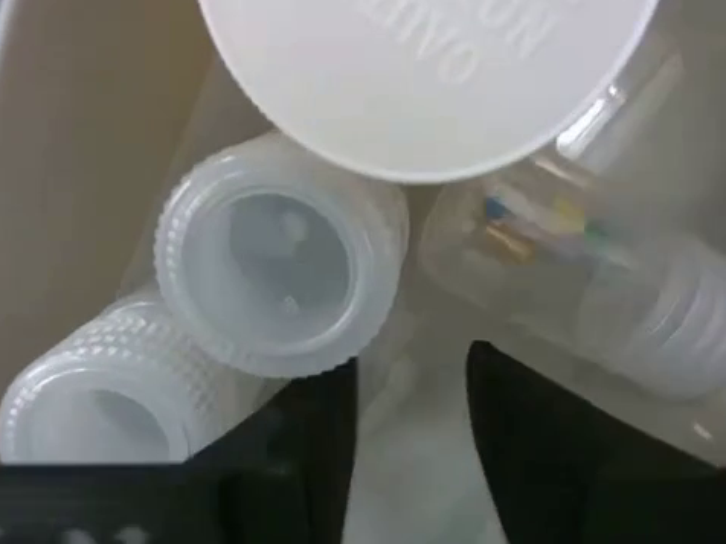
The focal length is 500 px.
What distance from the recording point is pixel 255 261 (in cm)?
7.5

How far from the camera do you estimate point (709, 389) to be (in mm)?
131

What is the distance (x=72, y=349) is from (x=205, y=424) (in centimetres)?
2.3

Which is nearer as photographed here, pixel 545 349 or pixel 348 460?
pixel 348 460

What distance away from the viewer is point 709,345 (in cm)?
12.4

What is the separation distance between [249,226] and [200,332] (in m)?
0.017

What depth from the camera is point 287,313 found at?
0.250 ft

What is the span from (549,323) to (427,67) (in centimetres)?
9.5

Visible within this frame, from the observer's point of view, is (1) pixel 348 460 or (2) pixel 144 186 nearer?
(1) pixel 348 460

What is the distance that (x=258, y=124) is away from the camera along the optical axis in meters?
0.121

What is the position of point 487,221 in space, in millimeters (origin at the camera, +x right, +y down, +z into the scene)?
(31, -12, 122)

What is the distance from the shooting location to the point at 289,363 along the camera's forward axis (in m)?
0.076

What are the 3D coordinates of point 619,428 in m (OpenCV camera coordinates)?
(0.035, 0.021, 0.066)

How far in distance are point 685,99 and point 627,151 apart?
0.017 m

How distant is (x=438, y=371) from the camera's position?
0.137 m

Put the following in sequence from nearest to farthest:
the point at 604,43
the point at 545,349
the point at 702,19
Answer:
the point at 604,43
the point at 702,19
the point at 545,349

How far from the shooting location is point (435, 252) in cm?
12.5
